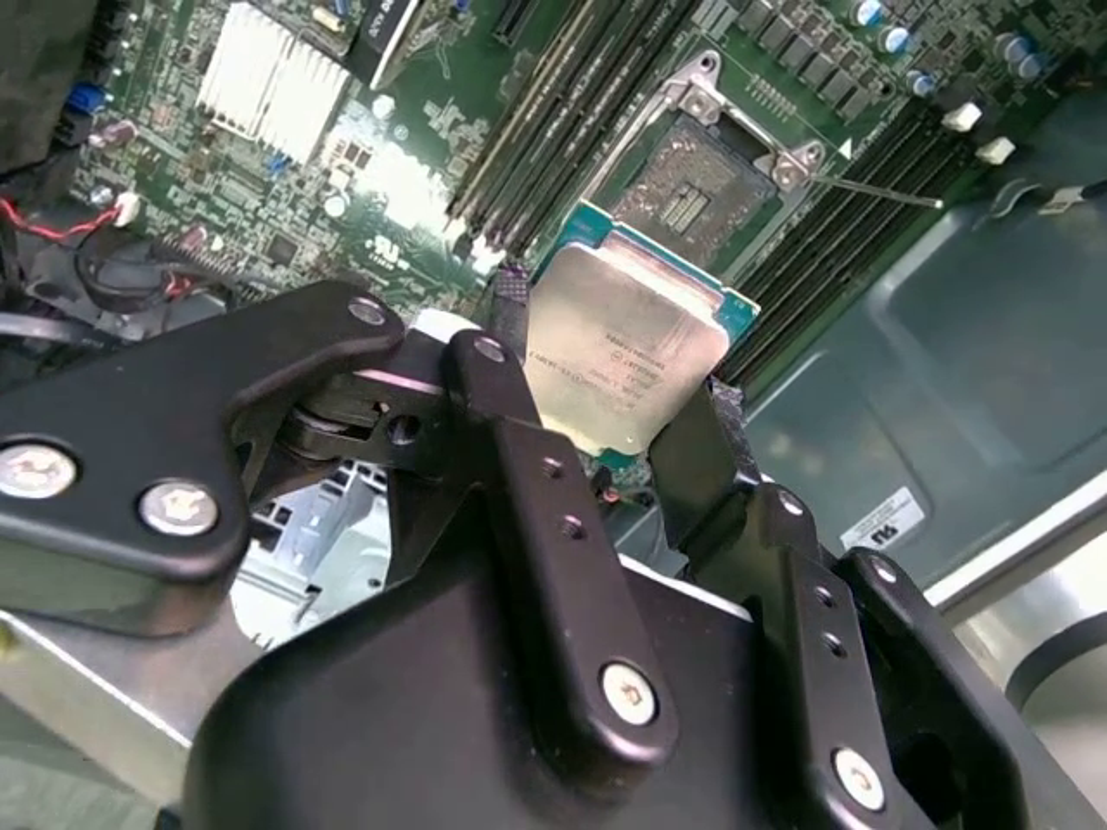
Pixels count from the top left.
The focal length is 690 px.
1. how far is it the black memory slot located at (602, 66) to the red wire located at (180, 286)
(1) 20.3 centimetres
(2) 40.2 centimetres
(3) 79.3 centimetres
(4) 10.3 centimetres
(1)
